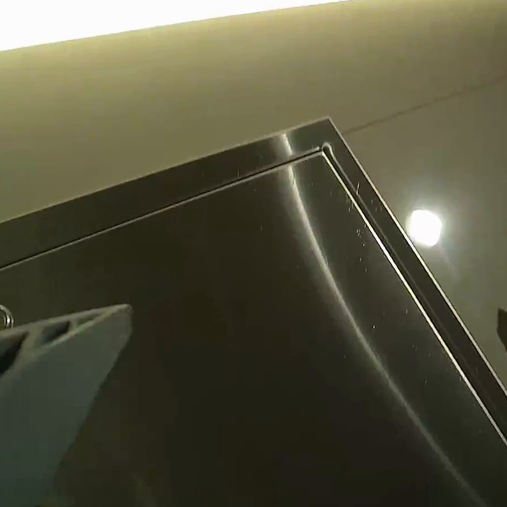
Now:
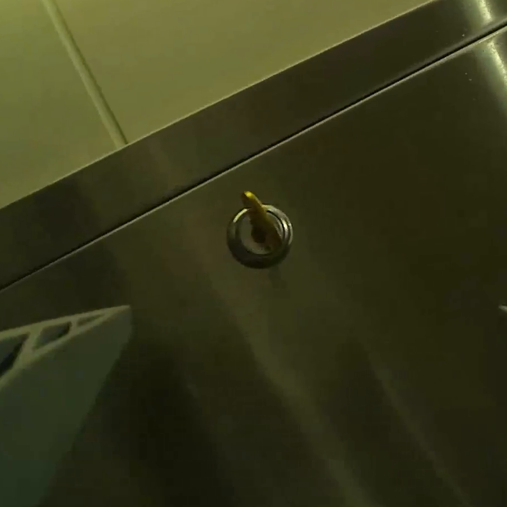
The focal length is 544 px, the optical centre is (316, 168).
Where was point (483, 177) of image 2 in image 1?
[163, 298]
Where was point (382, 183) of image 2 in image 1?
[88, 297]
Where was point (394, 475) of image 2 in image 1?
[66, 497]
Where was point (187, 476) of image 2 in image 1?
out of view
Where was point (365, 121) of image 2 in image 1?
[84, 253]
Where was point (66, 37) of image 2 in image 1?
out of view
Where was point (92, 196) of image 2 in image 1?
out of view
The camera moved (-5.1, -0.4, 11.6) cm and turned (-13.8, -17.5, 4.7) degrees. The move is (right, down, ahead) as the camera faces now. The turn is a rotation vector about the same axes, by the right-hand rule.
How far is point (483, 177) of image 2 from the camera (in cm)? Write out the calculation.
In image 1: (163, 298)
Lens distortion: small
Without the rotation = (163, 298) rotated by (13.8, 17.5, -4.7) degrees = (341, 166)
Disparity in x = 341 − 483 = -142 px
Pixels from centre = 341 − 316 = 25 px
Depth = (focal length × move right − pixels from centre × move ahead) / disparity = (544 × (-5.1) − 25 × 11.6) / (-142) = (-2774.4 − 290) / (-142) = -3064.4 / (-142) = 21.6 cm
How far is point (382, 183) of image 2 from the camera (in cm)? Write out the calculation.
In image 1: (88, 297)
Lens distortion: too large to triangulate
Depth by eye ≈ 20.2 cm
